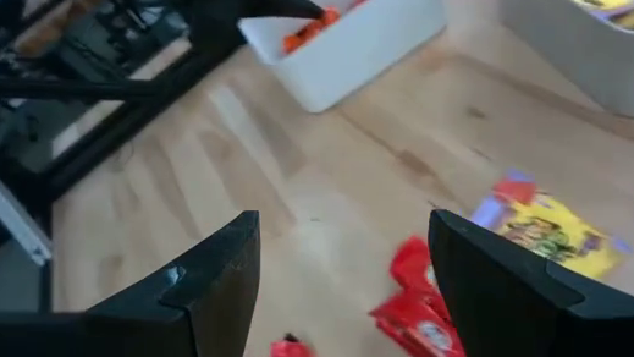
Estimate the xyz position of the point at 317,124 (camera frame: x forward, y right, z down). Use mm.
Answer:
(410, 0, -56)

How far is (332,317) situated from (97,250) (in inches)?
12.53

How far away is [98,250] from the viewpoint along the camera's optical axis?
46.1 centimetres

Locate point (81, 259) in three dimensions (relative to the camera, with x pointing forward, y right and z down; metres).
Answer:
(0.466, -0.275, 0.095)

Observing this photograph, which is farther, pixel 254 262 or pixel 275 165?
pixel 275 165

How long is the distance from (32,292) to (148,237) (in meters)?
0.173

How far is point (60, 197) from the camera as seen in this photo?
1.888 feet

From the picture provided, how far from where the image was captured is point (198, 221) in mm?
409

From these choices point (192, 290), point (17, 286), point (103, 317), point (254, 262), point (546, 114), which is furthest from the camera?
point (17, 286)

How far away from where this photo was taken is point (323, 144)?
0.390 m

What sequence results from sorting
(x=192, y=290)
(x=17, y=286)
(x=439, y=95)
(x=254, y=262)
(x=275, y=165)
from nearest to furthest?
(x=192, y=290) → (x=254, y=262) → (x=439, y=95) → (x=275, y=165) → (x=17, y=286)

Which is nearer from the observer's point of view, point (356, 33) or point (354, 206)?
point (354, 206)

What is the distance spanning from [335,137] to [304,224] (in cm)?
9.4

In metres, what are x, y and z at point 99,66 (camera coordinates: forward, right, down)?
(1.515, -0.839, -0.432)

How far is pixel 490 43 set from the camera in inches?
14.34

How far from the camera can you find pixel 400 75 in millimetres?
395

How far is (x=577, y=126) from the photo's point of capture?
0.283 m

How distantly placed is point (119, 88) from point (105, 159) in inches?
4.31

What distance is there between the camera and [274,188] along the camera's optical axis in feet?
1.268

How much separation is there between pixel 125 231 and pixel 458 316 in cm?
44.2

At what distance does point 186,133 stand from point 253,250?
0.459 m

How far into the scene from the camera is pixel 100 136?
0.589 meters

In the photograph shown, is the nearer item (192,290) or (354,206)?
(192,290)
